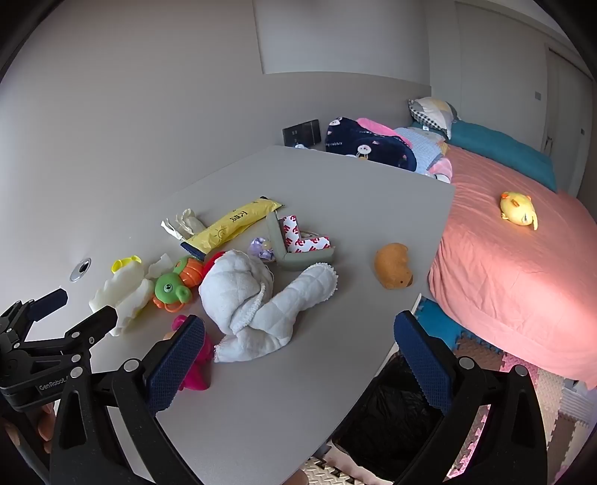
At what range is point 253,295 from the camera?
0.164 meters

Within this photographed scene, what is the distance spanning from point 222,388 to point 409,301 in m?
0.185

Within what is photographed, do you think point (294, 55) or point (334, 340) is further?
point (294, 55)

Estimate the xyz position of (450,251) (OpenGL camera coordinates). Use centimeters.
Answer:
(55.0, -0.1, -69.9)

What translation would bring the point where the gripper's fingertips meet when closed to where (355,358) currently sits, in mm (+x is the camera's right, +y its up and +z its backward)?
(45, -50, -37)

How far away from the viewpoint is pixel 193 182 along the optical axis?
47.9 centimetres

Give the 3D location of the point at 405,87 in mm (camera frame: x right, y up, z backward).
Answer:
(782, 1194, -1217)

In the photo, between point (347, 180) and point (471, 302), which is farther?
point (471, 302)

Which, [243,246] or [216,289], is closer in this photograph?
[216,289]

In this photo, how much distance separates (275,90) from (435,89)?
257.5 cm

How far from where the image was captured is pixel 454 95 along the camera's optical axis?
1.723 meters

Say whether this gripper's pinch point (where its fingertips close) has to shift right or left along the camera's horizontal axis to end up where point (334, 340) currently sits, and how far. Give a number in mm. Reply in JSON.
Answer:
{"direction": "right", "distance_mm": 29}

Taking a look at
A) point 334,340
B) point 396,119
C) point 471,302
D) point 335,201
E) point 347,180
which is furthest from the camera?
point 396,119

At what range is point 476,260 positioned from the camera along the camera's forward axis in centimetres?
63.3

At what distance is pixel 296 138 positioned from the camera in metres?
0.661

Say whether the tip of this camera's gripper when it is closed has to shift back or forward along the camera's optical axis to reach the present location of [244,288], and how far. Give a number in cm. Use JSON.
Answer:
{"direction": "forward", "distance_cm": 3.3}

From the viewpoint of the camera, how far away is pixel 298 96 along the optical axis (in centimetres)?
60.1

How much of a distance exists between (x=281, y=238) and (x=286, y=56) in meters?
0.620

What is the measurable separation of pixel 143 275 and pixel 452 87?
3.111m

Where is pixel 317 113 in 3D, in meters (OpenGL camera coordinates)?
(0.067, 0.479, -0.696)

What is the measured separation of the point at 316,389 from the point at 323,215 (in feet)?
0.748

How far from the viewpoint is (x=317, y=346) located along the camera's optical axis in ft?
0.586

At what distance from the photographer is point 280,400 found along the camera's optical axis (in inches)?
5.78

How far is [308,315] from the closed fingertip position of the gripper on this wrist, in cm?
7.6

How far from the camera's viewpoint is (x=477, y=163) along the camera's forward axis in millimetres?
1118

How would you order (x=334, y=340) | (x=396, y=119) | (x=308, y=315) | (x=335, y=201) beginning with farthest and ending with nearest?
(x=396, y=119), (x=335, y=201), (x=308, y=315), (x=334, y=340)

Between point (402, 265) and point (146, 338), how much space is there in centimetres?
27.0
